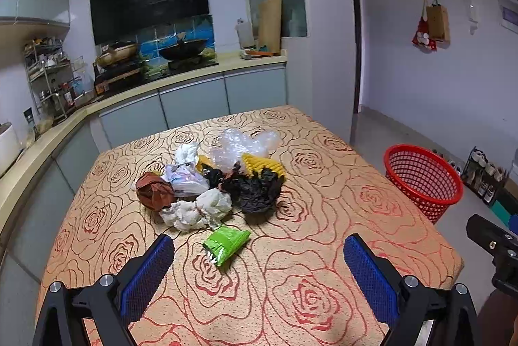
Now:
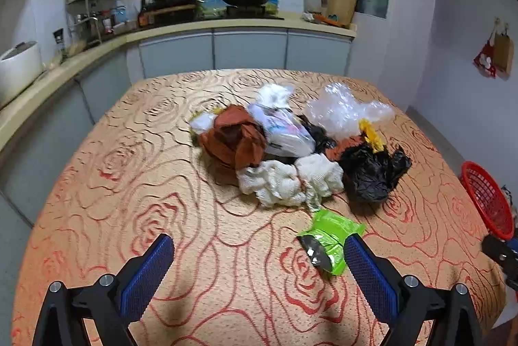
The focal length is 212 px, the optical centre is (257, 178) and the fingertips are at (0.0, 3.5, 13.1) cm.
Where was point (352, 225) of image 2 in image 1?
[235, 232]
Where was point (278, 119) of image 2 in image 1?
[178, 173]
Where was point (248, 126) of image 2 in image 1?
[156, 184]
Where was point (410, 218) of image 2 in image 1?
[304, 217]
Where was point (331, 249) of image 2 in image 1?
[216, 250]
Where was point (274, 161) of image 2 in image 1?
[180, 201]
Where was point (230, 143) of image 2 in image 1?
[149, 196]
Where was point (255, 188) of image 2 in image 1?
[172, 221]
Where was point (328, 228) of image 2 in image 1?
[215, 237]
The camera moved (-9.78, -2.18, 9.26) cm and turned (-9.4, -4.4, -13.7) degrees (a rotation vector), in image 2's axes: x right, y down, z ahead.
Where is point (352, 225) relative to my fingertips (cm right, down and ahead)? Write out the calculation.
In image 1: (235, 232)
Lens distortion: too large to triangulate
Depth ≈ 16.3 cm
Right of the camera ≈ 8.0 cm
Down from the camera ≈ 4.0 cm
Offset = (right, down, depth) - fingertips = (8.0, 4.0, 16.3) - (0.0, 3.5, 13.1) = (8.0, 0.5, 3.2) cm
Between the fingers? no
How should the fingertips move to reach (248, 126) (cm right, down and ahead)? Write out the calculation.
In image 1: (156, 184)
Lens distortion: too large to triangulate
Depth ≈ 16.4 cm
Right of the camera = (x - centre x) × depth / focal length = (248 - 257) × 16.4 / 212 = -0.7 cm
Down from the camera = (y - centre y) × depth / focal length = (126 - 178) × 16.4 / 212 = -4.0 cm
Offset = (right, down, depth) - fingertips = (-0.7, -4.0, 16.4) - (0.0, 3.5, 13.1) = (-0.7, -7.5, 3.3) cm
Between the fingers? no
